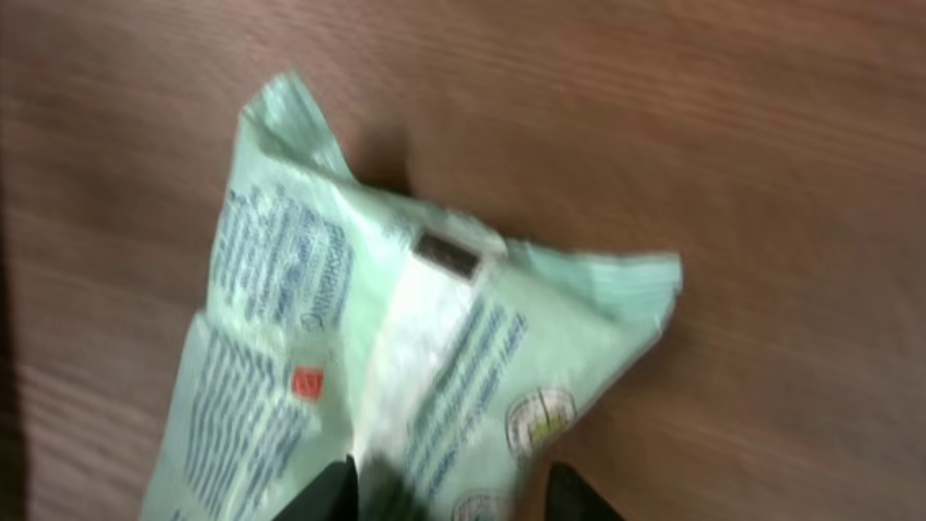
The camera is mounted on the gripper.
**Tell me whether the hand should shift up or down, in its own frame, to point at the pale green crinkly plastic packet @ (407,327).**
up

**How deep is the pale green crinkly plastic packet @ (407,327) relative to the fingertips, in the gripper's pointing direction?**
1.0 cm

